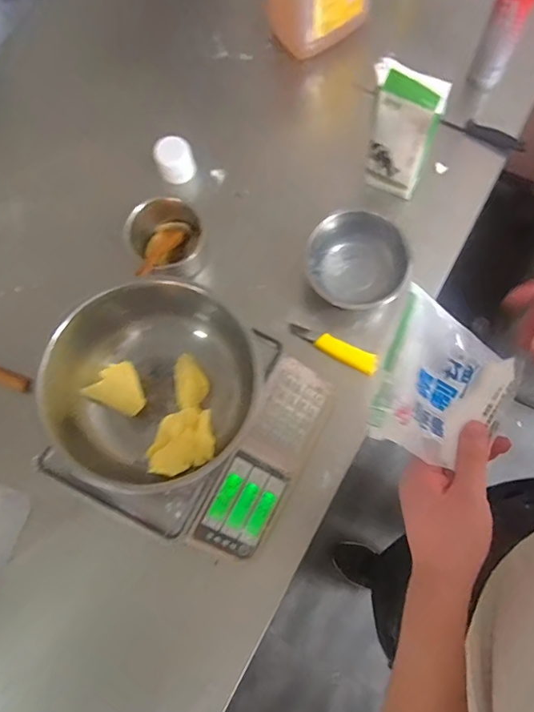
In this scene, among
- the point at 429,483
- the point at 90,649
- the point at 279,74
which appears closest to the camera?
the point at 429,483

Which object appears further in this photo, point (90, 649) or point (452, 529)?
point (90, 649)

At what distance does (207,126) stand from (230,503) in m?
0.802

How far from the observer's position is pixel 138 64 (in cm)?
113.9

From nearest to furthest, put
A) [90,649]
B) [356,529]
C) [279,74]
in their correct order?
[90,649]
[279,74]
[356,529]

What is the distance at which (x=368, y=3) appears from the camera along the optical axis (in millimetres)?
1149

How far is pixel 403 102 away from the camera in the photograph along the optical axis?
764mm

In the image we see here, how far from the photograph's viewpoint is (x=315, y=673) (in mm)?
1373

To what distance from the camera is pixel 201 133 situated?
3.565ft

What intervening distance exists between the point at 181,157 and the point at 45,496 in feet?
2.176

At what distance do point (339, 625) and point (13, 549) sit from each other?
3.708ft

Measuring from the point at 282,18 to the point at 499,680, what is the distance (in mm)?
1144

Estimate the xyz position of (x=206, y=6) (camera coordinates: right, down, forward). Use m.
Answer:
(-0.122, -0.748, 1.178)

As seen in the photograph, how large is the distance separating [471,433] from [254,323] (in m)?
0.529

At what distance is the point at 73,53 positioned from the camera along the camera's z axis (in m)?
1.084

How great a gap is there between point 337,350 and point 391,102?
15.27 inches

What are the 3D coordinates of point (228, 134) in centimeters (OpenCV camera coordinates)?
(-7.4, -45.2, 108.9)

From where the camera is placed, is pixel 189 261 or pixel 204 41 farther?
pixel 204 41

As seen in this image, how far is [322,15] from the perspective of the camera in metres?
0.961

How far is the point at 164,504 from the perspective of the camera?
0.658 metres

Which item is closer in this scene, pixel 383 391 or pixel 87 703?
pixel 383 391

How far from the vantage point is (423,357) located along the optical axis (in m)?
0.369

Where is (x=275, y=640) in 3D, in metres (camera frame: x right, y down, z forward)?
(0.026, 0.934, 1.407)
